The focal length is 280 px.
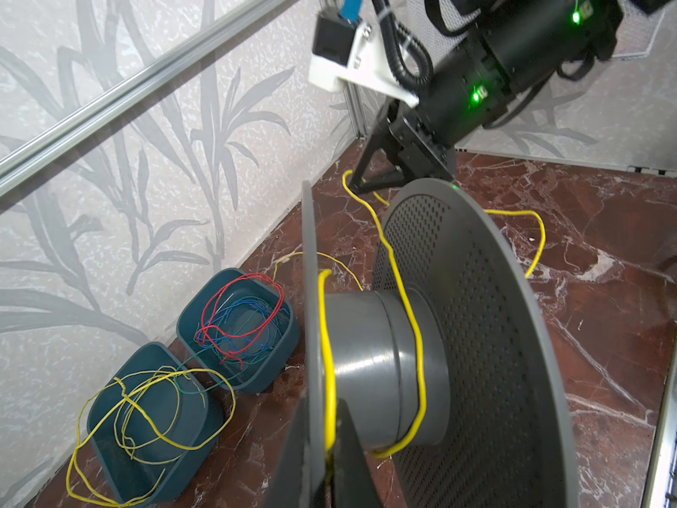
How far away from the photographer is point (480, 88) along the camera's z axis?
209 millimetres

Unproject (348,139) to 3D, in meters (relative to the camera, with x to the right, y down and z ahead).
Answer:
(0.029, -0.348, 0.923)

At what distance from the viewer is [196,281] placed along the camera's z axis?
2.177 ft

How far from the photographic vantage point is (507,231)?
1.755 ft

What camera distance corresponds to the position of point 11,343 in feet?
1.451

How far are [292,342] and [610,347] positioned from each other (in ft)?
1.455

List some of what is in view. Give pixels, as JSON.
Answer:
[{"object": "grey spool", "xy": [469, 329]}]

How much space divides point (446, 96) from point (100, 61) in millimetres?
533

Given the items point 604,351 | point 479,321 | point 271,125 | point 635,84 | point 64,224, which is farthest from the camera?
point 271,125

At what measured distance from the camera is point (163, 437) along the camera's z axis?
475mm

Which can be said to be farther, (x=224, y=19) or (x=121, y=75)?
(x=224, y=19)

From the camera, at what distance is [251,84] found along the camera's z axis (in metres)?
0.632

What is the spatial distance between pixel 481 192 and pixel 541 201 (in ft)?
0.336

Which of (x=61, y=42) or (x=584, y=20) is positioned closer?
(x=584, y=20)

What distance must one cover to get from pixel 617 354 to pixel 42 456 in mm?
964

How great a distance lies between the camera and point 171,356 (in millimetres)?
502

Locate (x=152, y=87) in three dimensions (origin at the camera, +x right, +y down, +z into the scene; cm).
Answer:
(-31.1, -26.0, 45.9)

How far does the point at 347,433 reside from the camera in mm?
76
